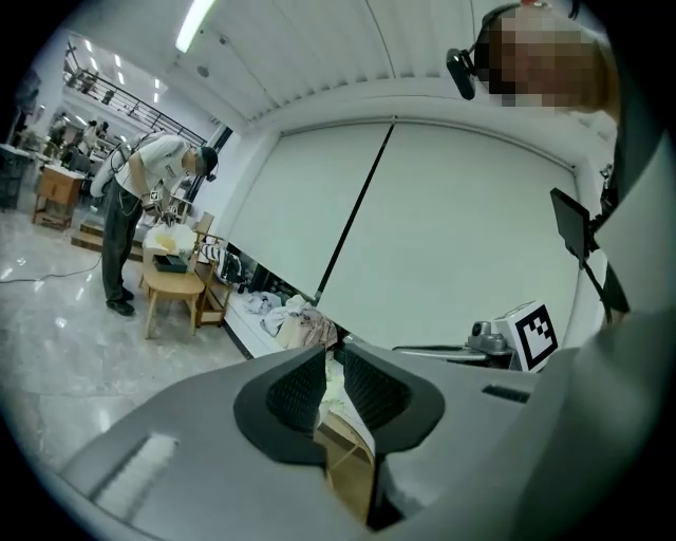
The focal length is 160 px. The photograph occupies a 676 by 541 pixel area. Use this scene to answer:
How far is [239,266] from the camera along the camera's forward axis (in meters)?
1.376

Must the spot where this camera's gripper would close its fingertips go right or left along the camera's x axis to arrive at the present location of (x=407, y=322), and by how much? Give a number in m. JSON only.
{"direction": "right", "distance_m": 0.429}

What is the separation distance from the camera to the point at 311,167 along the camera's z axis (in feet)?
5.067

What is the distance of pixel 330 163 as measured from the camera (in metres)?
1.438

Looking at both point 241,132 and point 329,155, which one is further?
point 241,132

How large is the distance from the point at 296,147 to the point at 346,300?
2.031 m

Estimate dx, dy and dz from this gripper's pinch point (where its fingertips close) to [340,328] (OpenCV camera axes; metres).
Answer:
(0.013, 0.405, 1.075)

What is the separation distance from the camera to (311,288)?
126.0 cm

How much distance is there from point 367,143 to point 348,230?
0.944m

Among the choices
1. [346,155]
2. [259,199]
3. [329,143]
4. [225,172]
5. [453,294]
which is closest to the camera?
[453,294]

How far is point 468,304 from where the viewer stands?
31.40 inches

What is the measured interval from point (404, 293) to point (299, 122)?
246.0 centimetres

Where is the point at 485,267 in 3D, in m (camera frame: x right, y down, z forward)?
(0.913, -0.005, 0.782)

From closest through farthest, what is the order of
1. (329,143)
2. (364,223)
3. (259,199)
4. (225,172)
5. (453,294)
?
1. (453,294)
2. (364,223)
3. (329,143)
4. (259,199)
5. (225,172)

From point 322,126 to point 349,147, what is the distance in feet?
2.298

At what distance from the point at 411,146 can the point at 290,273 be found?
1.545 meters

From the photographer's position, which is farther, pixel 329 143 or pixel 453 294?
pixel 329 143

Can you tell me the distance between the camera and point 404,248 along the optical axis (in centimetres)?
102.3

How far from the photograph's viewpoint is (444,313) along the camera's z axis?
852 millimetres

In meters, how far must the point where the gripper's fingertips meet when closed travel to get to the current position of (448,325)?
1.020

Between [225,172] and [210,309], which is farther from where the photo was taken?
[225,172]

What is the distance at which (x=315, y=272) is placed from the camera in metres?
1.270

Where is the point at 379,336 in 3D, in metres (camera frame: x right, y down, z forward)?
(0.276, 0.448, 0.987)

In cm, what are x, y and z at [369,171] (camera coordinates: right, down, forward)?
(26.7, -83.0, 122.9)

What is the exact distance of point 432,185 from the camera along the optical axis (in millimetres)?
999

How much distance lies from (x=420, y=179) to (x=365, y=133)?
2.715 feet

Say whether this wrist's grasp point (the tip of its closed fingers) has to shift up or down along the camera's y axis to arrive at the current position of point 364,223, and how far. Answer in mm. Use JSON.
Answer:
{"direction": "up", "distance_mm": 397}
